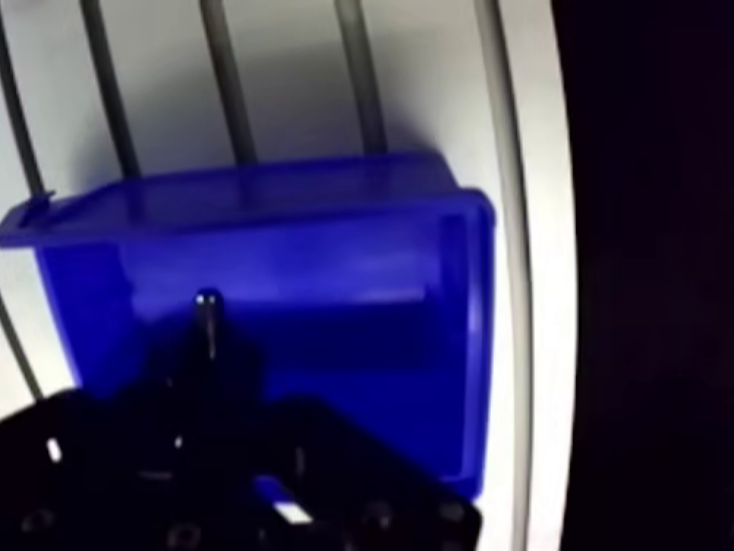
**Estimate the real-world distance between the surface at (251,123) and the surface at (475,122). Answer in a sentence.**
The segment joining the surface at (251,123) and the surface at (475,122) has a length of 8.4 centimeters.

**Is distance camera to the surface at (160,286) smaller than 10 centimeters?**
no

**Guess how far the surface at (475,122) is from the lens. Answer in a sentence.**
The distance between the lens and the surface at (475,122) is 20.1 centimeters.

